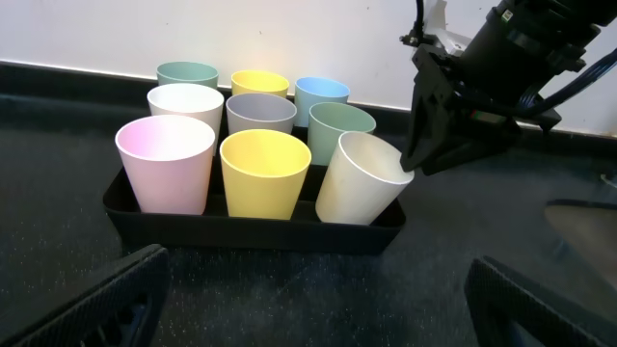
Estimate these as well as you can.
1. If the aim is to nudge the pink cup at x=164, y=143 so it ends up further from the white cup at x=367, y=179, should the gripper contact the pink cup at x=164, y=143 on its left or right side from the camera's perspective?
right
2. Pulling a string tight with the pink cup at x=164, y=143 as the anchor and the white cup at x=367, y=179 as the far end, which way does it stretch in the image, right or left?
right
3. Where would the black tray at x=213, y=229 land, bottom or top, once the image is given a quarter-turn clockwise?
top
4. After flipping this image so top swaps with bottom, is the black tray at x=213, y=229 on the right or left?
left
